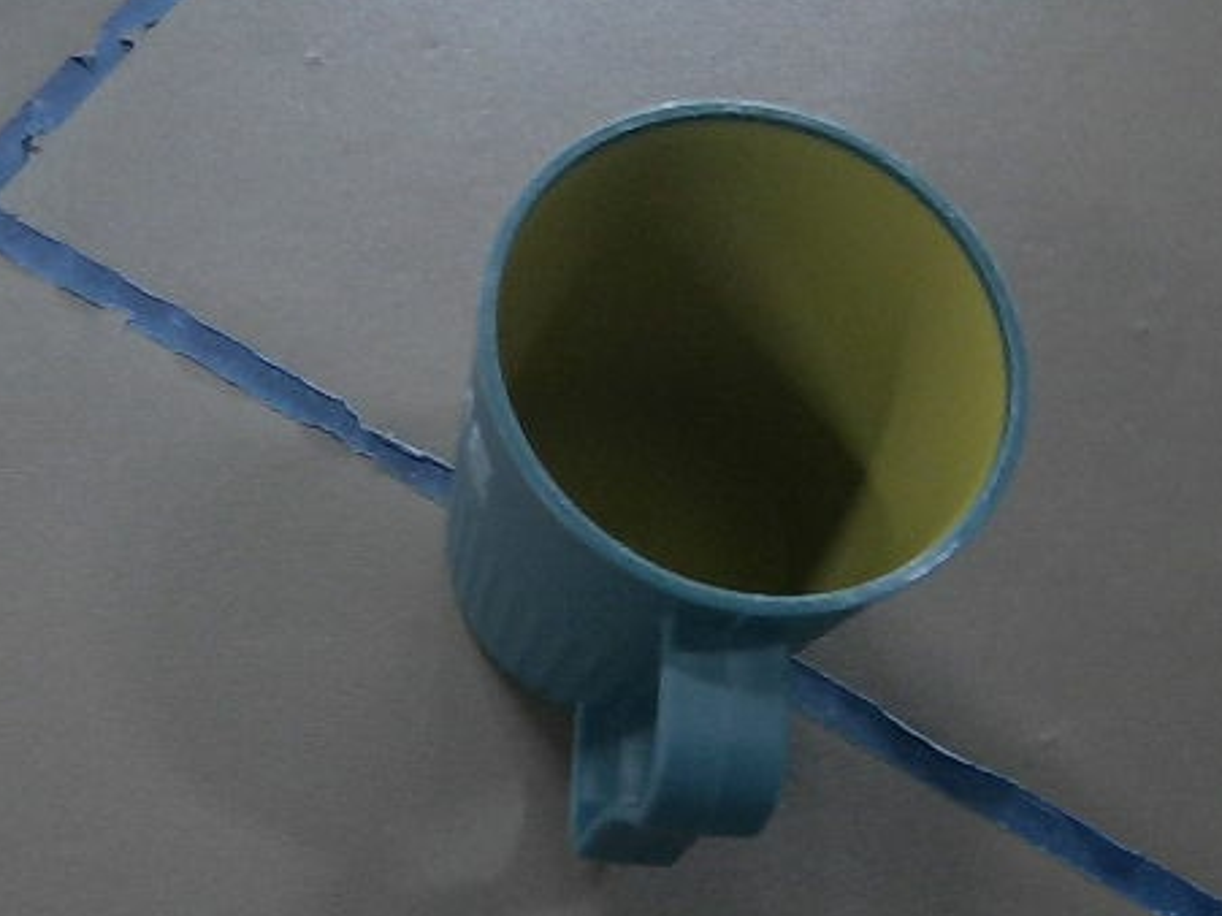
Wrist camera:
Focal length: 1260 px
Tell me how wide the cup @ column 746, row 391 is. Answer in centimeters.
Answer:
6.6 cm
